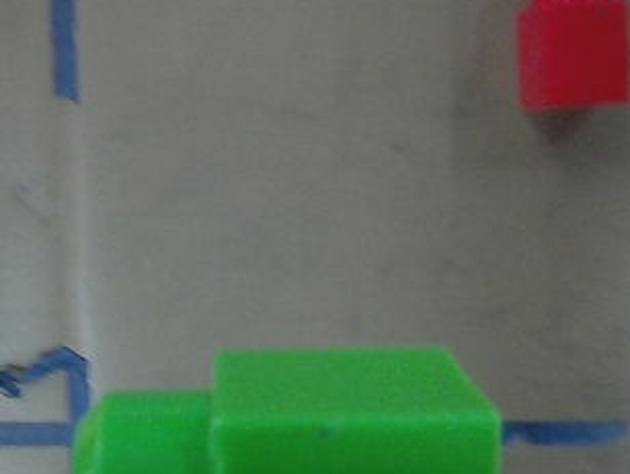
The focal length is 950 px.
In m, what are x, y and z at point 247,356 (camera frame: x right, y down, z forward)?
(-0.010, 0.018, 0.146)

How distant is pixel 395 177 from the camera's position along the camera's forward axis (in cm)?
37.7

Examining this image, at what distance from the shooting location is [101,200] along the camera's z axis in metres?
0.369

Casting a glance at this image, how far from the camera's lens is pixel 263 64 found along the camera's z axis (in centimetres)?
36.7

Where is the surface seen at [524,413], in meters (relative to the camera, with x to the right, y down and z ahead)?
(0.083, 0.070, 0.394)

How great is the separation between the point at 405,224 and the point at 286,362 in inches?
9.44

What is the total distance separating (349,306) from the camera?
1.255 ft

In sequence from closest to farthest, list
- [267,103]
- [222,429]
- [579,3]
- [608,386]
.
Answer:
[222,429] < [579,3] < [267,103] < [608,386]

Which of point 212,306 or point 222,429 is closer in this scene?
point 222,429

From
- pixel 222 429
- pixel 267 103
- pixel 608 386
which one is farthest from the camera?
pixel 608 386

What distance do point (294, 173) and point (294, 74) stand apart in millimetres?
38

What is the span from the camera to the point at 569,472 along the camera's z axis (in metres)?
0.399

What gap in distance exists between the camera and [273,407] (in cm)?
12.7

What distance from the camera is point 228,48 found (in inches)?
14.38

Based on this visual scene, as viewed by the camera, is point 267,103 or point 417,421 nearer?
point 417,421

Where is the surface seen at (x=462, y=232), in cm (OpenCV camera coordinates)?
(5.7, -0.2, 38.2)

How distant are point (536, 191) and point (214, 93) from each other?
0.131m

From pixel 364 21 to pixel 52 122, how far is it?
12.7cm

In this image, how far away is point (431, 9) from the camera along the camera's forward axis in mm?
370

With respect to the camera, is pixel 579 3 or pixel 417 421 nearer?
pixel 417 421

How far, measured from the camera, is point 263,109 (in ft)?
1.213

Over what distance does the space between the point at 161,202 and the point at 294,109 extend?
0.208ft
